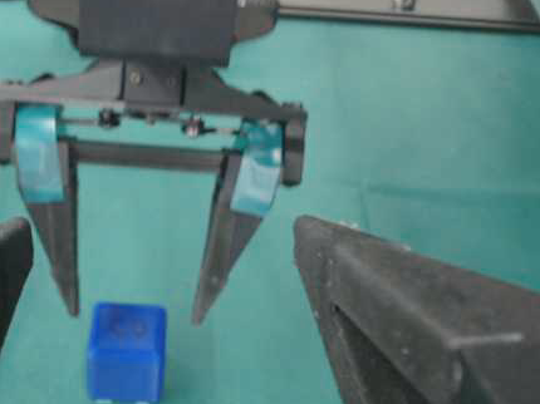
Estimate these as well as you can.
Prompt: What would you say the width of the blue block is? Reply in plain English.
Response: I'd say 3.9 cm.

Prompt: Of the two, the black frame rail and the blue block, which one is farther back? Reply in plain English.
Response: The black frame rail is the more distant one.

